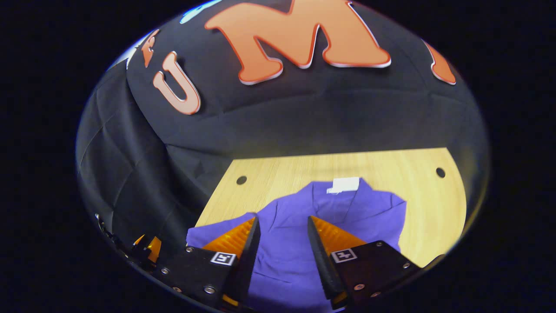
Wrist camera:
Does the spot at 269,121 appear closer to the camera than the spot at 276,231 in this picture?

No.

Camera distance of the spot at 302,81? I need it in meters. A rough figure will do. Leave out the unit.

0.28

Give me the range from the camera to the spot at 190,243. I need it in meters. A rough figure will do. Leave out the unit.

0.38

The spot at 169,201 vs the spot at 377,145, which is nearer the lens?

spot at 377,145

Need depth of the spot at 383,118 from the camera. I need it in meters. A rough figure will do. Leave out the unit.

0.30

